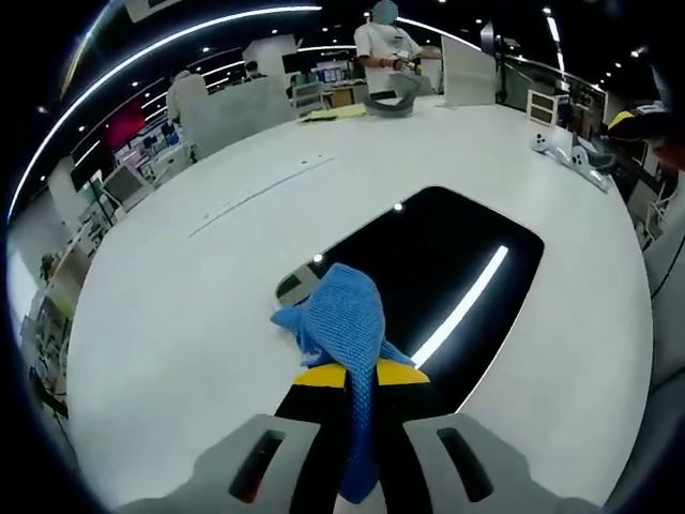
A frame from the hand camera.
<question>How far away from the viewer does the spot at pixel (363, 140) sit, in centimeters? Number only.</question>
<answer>44</answer>
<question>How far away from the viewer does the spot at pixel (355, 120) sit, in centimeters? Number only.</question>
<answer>62</answer>
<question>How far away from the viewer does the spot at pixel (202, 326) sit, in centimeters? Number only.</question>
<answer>17</answer>
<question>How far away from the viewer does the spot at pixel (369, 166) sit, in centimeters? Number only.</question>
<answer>33</answer>
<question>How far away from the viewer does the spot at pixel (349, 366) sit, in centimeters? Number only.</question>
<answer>9</answer>
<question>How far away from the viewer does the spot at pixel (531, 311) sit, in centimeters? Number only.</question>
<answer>14</answer>
